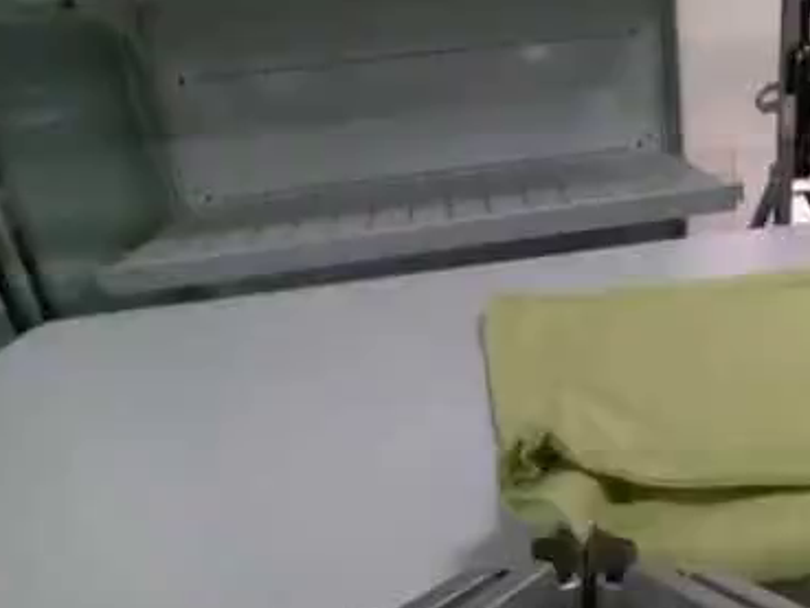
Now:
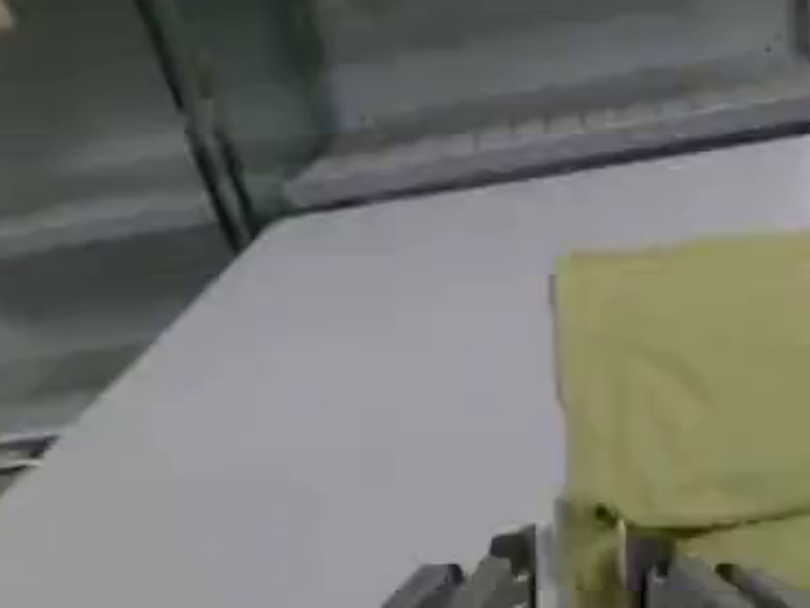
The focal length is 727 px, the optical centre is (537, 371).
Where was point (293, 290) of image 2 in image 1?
[17, 427]
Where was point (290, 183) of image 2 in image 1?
[107, 269]
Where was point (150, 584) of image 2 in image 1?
out of view
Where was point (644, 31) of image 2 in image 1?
[515, 122]
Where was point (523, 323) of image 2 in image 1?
[309, 490]
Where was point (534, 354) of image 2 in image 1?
[311, 545]
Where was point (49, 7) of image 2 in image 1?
out of view
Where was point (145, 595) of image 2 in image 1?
out of view
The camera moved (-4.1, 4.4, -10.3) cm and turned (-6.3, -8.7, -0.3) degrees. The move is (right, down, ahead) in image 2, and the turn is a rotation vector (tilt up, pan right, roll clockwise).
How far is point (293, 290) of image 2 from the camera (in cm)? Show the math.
Match in image 1: (17, 427)
Lens distortion: small
Corrected for the turn = (17, 427) rotated by (6.3, 8.7, 0.3) degrees = (169, 343)
Shift in x = 169 − 293 = -124 px
Pixels from centre = 169 − 537 = -368 px
Depth = (focal length × move right − pixels from centre × move ahead) ÷ shift = (727 × (-4.1) − (-368) × (-10.3)) ÷ (-124) = (-2980.7 − 3790.4) ÷ (-124) = -6771.1 ÷ (-124) = 54.6 cm
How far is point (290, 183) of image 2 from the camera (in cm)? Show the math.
Match in image 1: (107, 269)
Lens distortion: small
Corrected for the turn = (107, 269) rotated by (6.3, 8.7, 0.3) degrees = (238, 195)
Shift in x = 238 − 290 = -52 px
Pixels from centre = 238 − 537 = -299 px
Depth = (focal length × move right − pixels from centre × move ahead) ÷ shift = (727 × (-4.1) − (-299) × (-10.3)) ÷ (-52) = (-2980.7 − 3079.7) ÷ (-52) = -6060.4 ÷ (-52) = 116.5 cm
